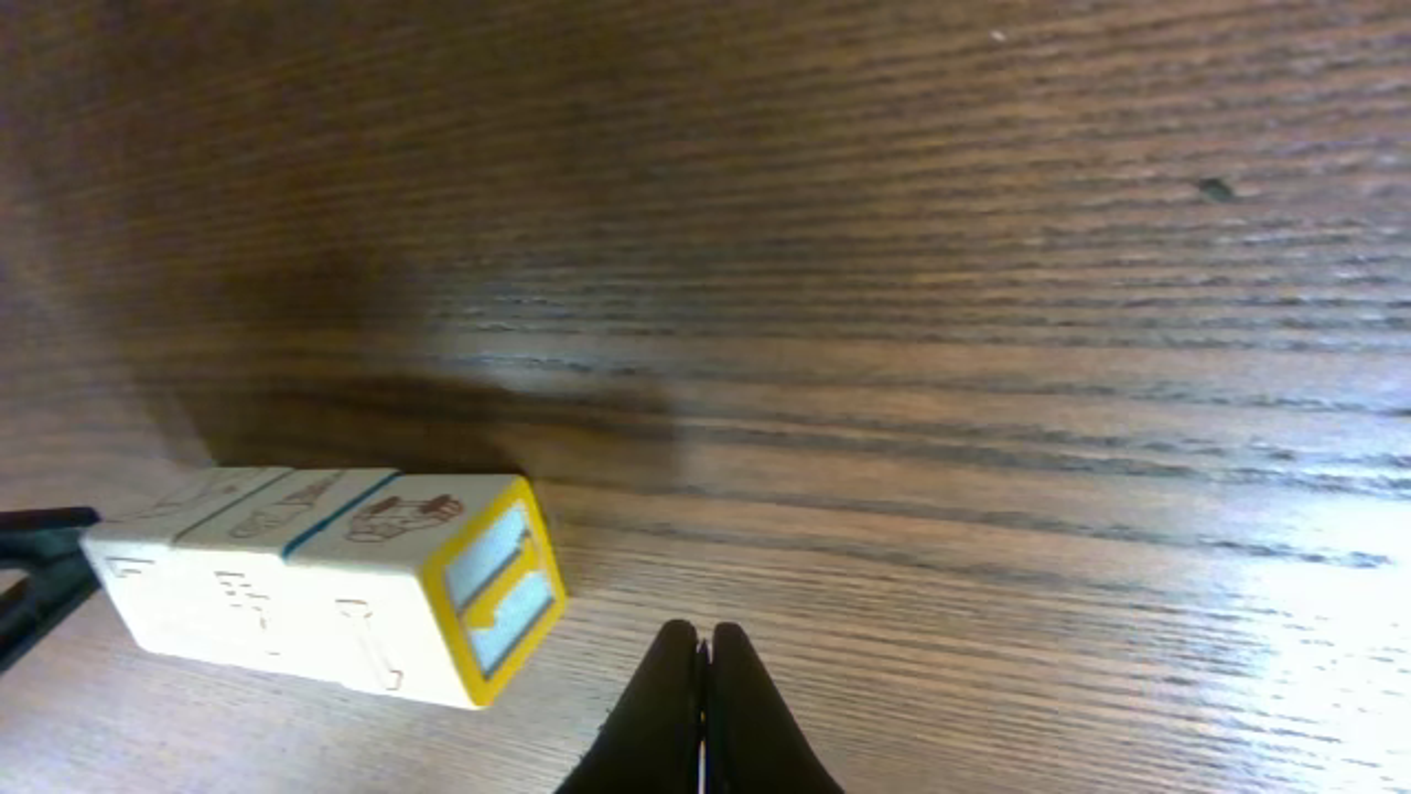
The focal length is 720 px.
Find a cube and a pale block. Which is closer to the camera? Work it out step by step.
Cube: pixel (424, 574), depth ≈ 10.9 cm
Pale block: pixel (124, 541), depth ≈ 13.6 cm
Comparison: 10.9 < 13.6
Answer: cube
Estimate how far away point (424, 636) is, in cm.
11.2
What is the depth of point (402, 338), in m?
0.13
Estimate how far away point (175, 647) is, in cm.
14.4
